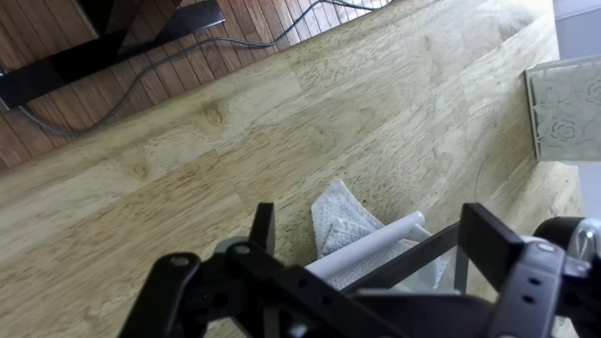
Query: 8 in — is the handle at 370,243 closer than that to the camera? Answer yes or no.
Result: No
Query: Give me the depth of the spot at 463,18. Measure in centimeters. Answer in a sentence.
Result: The spot at 463,18 appears at a camera distance of 44.4 cm.
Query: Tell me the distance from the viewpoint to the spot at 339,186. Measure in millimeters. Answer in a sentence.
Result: Relative to the camera, the spot at 339,186 sits at a depth of 324 mm.
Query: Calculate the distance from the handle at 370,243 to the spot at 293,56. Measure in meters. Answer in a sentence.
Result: The handle at 370,243 and the spot at 293,56 are 0.188 m apart.
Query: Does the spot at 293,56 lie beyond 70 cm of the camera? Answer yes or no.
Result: No
